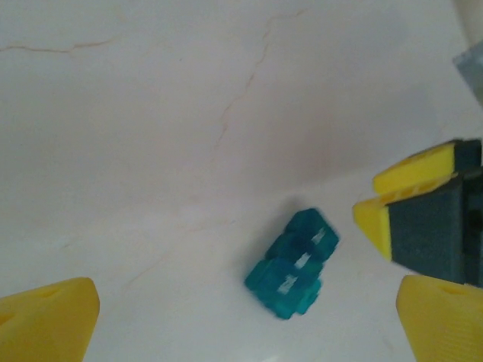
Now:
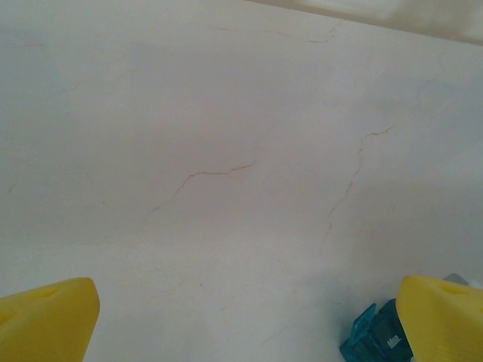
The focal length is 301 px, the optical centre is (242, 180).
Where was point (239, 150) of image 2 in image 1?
[87, 19]
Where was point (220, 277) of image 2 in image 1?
[60, 202]
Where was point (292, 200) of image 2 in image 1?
[173, 95]
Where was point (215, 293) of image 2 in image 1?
[52, 225]
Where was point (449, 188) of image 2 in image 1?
[361, 87]
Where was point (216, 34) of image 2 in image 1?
out of view
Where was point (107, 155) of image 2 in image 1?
out of view
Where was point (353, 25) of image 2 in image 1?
out of view
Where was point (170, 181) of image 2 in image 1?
out of view
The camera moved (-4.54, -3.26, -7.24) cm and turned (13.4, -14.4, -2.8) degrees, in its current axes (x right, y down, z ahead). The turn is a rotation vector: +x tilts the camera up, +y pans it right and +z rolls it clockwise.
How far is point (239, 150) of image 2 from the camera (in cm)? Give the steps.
In image 1: (87, 19)
Lens distortion: small
Without the rotation = (87, 19) rotated by (-13.4, 14.4, 2.8) degrees = (187, 106)
Shift in x = 187 − 239 = -52 px
Pixels from centre = 187 − 242 = -55 px
Depth = (focal length × move right − pixels from centre × move ahead) / shift = (301 × (-4.54) − (-55) × (-7.24)) / (-52) = (-1366.54 − 398.2) / (-52) = -1764.74 / (-52) = 33.9 cm
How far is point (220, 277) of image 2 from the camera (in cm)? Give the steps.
In image 1: (60, 202)
Lens distortion: small
Without the rotation = (60, 202) rotated by (-13.4, 14.4, 2.8) degrees = (144, 262)
Shift in x = 144 − 220 = -76 px
Pixels from centre = 144 − 242 = -98 px
Depth = (focal length × move right − pixels from centre × move ahead) / shift = (301 × (-4.54) − (-98) × (-7.24)) / (-76) = (-1366.54 − 709.52) / (-76) = -2076.06 / (-76) = 27.3 cm
